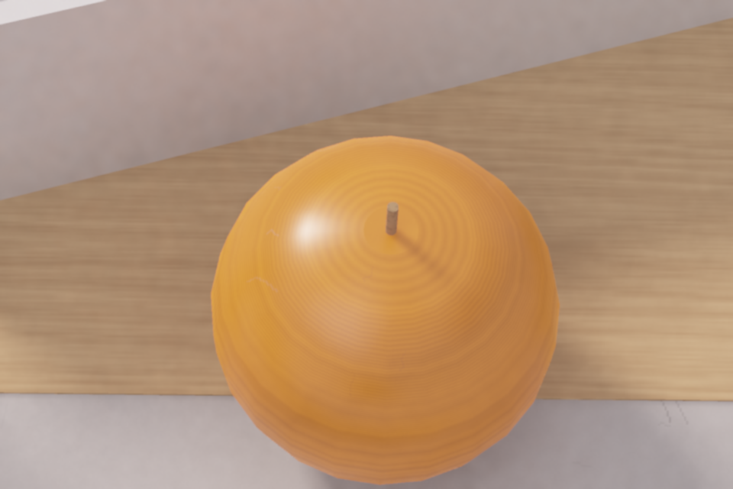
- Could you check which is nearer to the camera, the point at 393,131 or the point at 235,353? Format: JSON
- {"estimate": "point at 235,353"}
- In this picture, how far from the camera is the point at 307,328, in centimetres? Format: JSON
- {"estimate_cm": 30.4}
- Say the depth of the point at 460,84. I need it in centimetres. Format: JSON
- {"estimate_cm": 42.2}
